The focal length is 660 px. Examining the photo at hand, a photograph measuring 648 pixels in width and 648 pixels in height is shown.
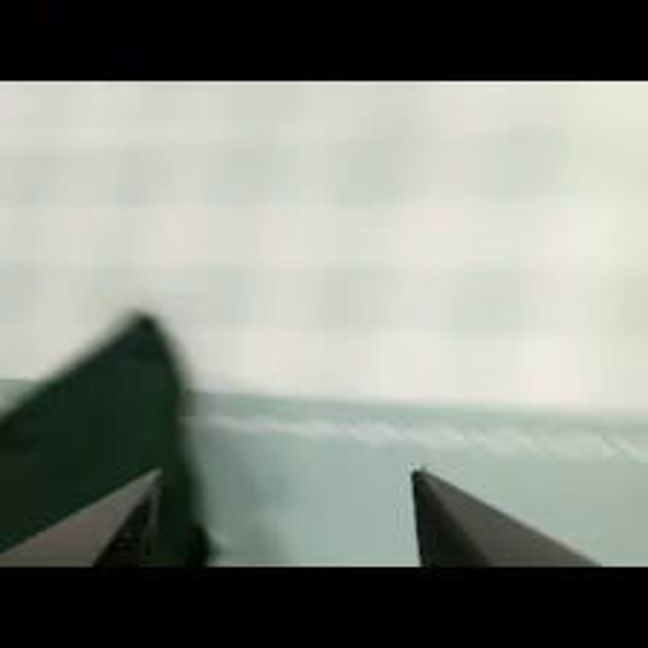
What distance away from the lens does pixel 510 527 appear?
0.496 ft

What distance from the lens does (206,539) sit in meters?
0.415

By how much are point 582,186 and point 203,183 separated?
0.221m

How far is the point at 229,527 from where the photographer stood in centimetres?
40.9

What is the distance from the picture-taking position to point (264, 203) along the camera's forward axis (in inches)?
16.03

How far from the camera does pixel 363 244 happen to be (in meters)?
0.383

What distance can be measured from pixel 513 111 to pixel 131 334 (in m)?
0.264

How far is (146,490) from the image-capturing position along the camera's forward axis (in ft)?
0.581

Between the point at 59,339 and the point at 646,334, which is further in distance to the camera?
the point at 59,339

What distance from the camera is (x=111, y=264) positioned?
1.457 ft

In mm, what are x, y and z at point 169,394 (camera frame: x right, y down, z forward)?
(-72, 22, 424)

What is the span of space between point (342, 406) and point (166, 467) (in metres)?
0.121

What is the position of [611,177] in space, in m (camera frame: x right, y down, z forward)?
(0.168, -0.093, 0.339)

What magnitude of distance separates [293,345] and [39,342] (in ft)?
0.620

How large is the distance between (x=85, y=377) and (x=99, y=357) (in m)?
0.017

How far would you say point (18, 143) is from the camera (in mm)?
480

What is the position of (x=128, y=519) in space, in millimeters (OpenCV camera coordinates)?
(-37, 39, 162)

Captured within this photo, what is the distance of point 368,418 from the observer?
378 millimetres

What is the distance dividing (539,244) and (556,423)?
0.309 feet
